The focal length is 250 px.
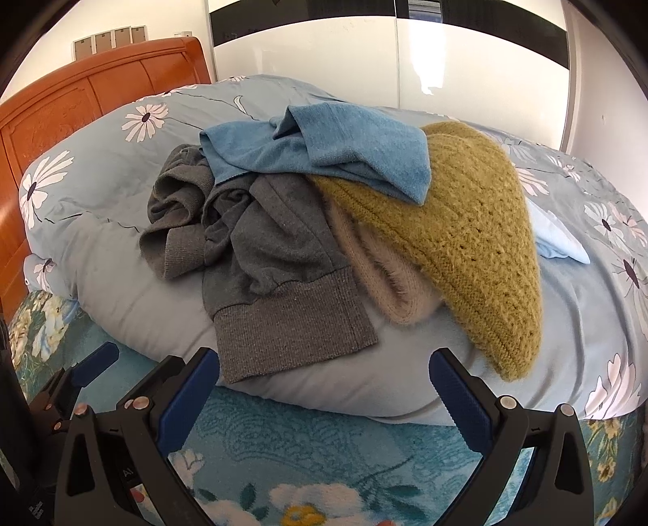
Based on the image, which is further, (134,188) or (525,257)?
(134,188)

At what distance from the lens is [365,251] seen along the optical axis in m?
0.149

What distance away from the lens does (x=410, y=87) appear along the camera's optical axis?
34.62 inches

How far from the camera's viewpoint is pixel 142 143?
1.355ft

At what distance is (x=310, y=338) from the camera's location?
14.4cm

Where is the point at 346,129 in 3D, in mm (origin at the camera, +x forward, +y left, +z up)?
(150, -16, 104)

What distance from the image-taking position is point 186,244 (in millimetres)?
194

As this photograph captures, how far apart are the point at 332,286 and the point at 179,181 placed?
0.198 m

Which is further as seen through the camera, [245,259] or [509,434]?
[245,259]

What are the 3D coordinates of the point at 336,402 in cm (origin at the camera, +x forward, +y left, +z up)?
(14.0, -0.8, -7.7)

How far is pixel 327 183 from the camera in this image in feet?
0.497

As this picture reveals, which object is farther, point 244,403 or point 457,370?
point 244,403

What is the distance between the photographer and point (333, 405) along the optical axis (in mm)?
142

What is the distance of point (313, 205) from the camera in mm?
161

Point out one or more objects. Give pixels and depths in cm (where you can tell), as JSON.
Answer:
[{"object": "glossy white wardrobe", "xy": [385, 60]}, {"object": "beige fuzzy garment", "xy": [385, 266], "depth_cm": 14.0}, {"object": "mustard knit sweater", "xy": [465, 234]}, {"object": "pale blue cloth", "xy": [558, 239]}, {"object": "crumpled grey sweatshirt", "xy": [275, 259], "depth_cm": 16.1}, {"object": "teal floral bedspread", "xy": [324, 445], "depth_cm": 15.4}]

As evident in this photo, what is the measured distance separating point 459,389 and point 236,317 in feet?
0.448

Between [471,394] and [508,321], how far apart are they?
0.178ft

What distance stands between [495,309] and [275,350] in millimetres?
126
